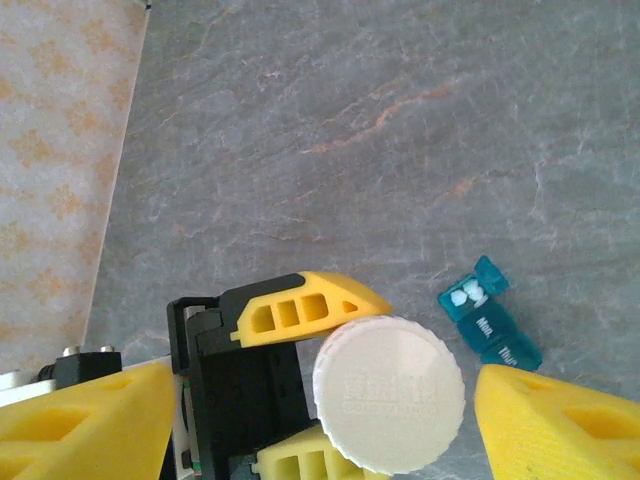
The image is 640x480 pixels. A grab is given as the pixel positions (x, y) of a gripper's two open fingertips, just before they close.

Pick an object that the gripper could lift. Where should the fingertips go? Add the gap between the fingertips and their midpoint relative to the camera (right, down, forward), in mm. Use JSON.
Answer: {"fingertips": [[448, 279], [510, 370]], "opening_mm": 88, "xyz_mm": [131, 73, 331]}

